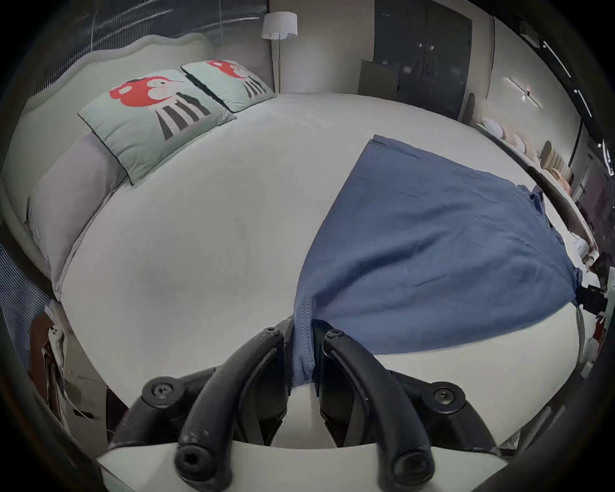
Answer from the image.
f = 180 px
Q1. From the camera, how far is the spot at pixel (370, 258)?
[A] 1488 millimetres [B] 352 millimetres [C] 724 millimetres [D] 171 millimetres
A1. D

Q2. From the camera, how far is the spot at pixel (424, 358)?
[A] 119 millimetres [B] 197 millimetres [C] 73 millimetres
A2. A

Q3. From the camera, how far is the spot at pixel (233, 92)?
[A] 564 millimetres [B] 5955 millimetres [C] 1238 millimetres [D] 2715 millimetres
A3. A

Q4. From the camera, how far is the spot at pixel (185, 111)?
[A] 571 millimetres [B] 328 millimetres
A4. B

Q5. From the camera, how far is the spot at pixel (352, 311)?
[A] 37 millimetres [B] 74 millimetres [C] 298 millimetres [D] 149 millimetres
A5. D

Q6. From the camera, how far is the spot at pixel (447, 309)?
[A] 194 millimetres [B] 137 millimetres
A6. B

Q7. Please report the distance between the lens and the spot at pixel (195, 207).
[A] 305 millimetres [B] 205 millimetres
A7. B

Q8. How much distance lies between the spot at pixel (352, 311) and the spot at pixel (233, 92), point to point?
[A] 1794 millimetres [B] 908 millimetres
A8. B

